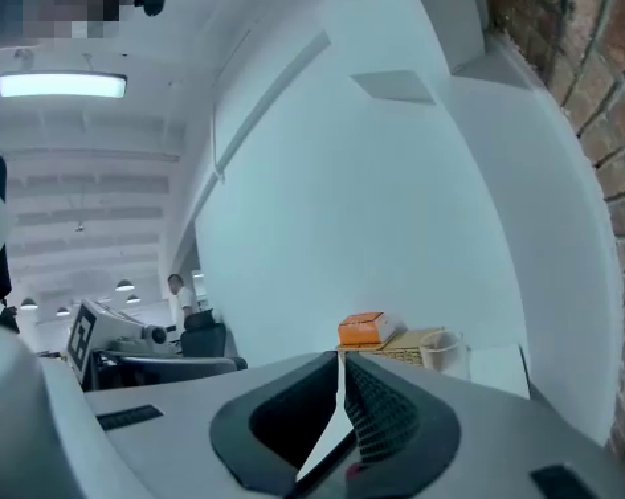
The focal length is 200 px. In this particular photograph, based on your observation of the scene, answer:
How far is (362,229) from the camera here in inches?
25.36

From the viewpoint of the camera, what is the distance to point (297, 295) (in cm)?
92.4

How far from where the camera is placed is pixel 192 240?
2.606m

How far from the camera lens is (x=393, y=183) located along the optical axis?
1.798 feet

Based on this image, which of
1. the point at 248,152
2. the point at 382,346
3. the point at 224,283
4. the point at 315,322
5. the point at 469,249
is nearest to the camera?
the point at 469,249

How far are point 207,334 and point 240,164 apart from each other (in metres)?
1.509

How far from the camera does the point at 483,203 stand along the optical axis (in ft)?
1.220

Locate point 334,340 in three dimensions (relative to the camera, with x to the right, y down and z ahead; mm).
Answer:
(83, 380, 784)

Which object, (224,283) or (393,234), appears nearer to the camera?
(393,234)

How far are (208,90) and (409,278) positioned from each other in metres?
2.404

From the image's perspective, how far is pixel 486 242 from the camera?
378 mm

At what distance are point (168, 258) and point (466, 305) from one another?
4.238 meters

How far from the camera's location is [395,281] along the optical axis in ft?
1.879

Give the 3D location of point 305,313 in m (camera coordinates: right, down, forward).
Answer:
(-0.037, 0.289, 0.894)

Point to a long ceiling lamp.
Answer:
(60, 85)

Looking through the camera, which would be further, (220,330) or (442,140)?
(220,330)

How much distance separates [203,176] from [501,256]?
2.033m

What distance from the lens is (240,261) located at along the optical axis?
1.328m
